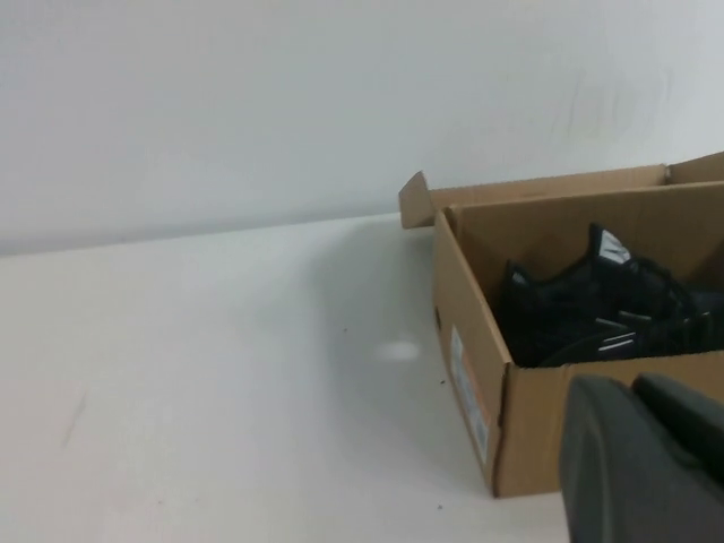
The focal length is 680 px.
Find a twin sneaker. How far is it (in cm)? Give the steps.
Position in the image: (614, 306)
Edges: (500, 302), (682, 285)
Apparent size = sqrt((682 - 500)^2 + (302 - 285)^2) = 183 px
True size ≈ 15.0 cm
Distance from the camera = focal length * true size / apparent size = 680 * 15.0 / 183 = 55.7 cm
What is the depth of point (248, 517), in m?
0.50
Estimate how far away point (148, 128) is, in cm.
75.5
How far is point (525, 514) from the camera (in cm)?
48.9
